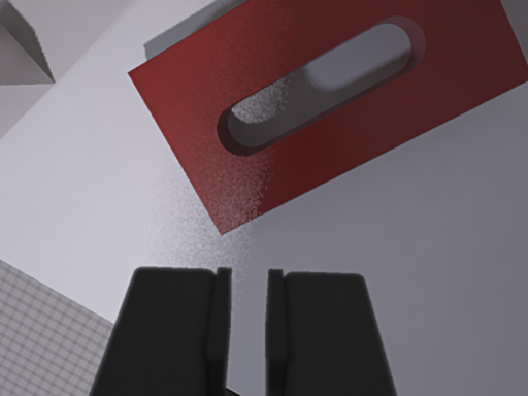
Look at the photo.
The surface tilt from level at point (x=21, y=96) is 90°.
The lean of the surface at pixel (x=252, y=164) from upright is 90°.
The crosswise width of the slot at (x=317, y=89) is 1 inch.
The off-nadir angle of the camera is 15°.
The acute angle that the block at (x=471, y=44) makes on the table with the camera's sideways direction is 29°.
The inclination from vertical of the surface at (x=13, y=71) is 0°.
